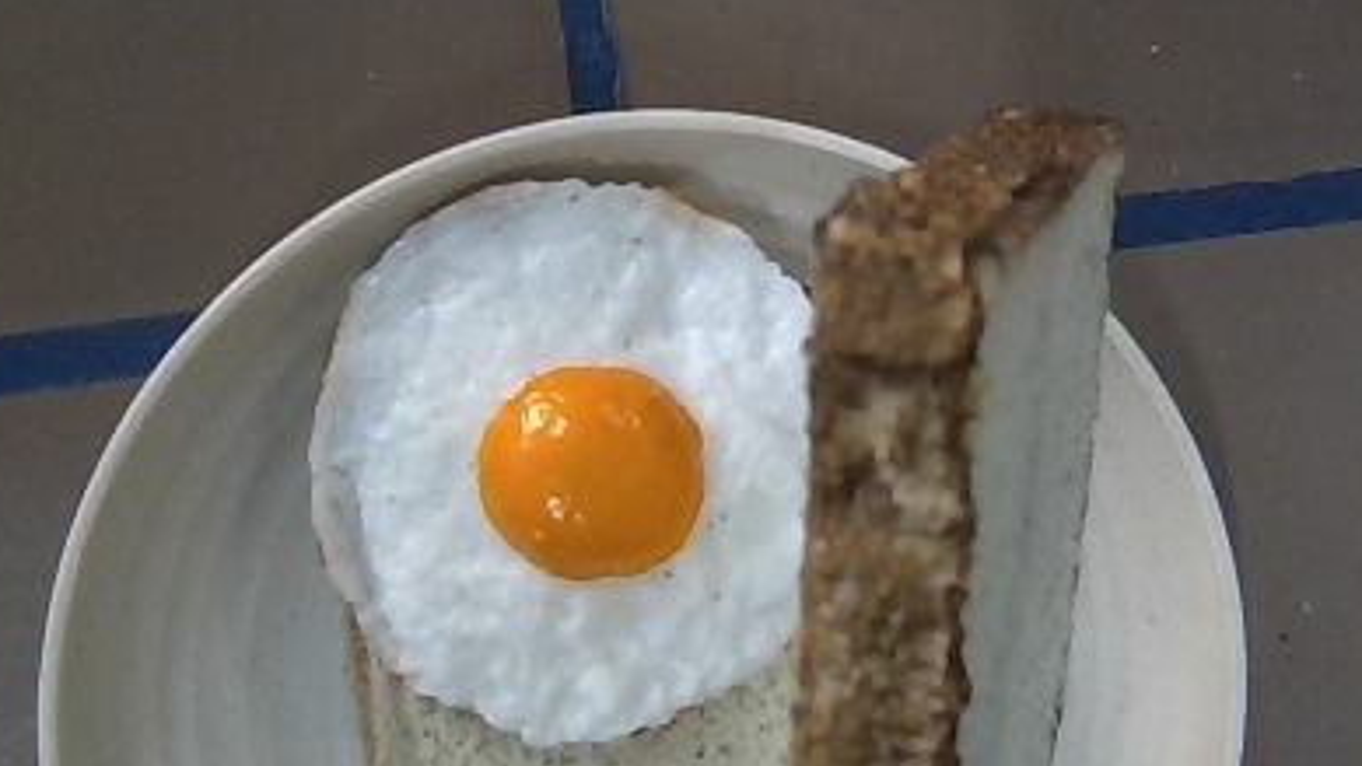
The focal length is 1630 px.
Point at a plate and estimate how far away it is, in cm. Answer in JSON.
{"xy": [201, 750], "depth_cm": 27.0}
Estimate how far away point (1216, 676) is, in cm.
28.2
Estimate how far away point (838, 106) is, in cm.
29.2
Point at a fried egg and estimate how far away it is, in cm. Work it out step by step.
Pixel: (558, 421)
Endpoints: (560, 183), (560, 743)
Apparent size = 743 - 183 = 560 px
Actual size ≈ 9.0 cm
Depth = focal length × actual size / apparent size = 1630 × 9.0 / 560 = 26.2 cm
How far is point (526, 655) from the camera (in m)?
0.261
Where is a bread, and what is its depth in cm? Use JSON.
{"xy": [964, 264], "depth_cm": 15.7}
